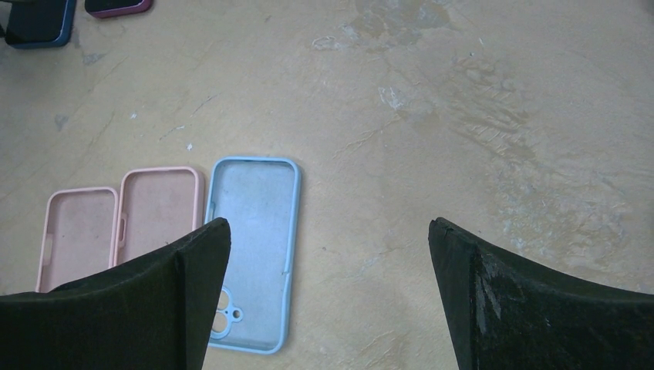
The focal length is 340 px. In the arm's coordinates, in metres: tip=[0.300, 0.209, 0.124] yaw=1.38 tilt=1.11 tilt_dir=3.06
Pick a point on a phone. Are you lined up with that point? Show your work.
Phone: pixel (39, 26)
Going straight down, the gripper lands at: (362, 238)
Gap right in the image ≈ -0.331 m
Gap up in the image ≈ 0.222 m
Image right, in the arm's axes = (cos(yaw), sin(yaw)) = (cos(1.38), sin(1.38)) = (0.190, 0.982)
Image up, in the arm's axes = (-sin(yaw), cos(yaw)) = (-0.982, 0.190)
Move = gap right · image right + gap up · image up = -0.331 · (0.190, 0.982) + 0.222 · (-0.982, 0.190) = (-0.281, -0.283) m
Target = tip + move = (0.300, 0.209) + (-0.281, -0.283) = (0.019, -0.074) m
Distance to move = √((-0.281)² + (-0.283)²) = 0.399 m
Lined up (within 0.02 m)? 0.399 ≥ 0.02, so no
